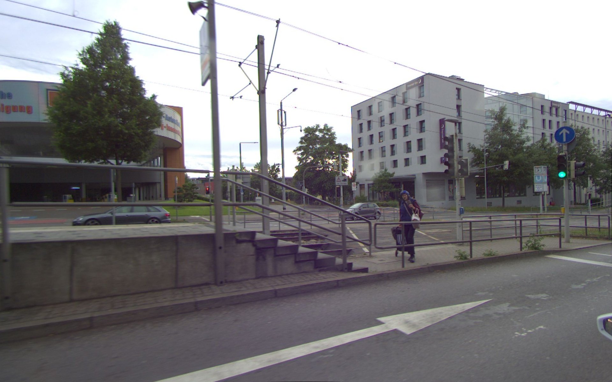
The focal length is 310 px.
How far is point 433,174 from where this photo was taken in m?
54.2

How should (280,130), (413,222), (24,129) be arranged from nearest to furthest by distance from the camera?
1. (413,222)
2. (280,130)
3. (24,129)

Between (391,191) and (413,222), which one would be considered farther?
(391,191)

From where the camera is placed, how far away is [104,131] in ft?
68.6

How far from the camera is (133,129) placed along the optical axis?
21317 millimetres

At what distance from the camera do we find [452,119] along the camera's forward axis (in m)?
10.6

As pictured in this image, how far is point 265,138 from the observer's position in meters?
11.2

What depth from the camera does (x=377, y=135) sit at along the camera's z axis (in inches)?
2432

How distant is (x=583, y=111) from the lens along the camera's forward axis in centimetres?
7811

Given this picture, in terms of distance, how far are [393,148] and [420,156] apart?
618cm

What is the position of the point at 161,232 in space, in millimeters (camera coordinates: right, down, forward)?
(-2067, 532, 4427)

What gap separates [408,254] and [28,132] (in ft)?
192

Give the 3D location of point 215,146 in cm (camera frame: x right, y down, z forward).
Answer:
(-138, -67, 469)

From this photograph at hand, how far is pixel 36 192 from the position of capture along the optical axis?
73.6 metres

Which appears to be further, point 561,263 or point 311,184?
point 311,184

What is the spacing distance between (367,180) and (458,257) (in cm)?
5849

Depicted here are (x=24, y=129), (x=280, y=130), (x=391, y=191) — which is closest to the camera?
(x=280, y=130)

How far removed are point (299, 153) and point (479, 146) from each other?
3291 centimetres

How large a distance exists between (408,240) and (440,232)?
7.03 m

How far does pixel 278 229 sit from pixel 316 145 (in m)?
39.8

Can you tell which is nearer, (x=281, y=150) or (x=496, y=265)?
(x=496, y=265)

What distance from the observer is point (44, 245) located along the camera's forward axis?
371 centimetres

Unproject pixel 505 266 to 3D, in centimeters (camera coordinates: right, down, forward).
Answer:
(414, 149, 661)
